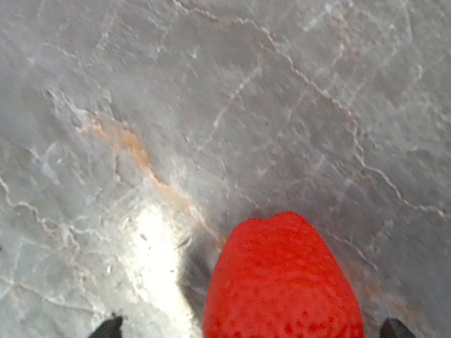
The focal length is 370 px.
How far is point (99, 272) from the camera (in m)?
0.122
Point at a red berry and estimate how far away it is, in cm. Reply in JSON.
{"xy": [282, 311], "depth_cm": 8.0}
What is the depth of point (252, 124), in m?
0.111
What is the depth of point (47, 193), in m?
0.124
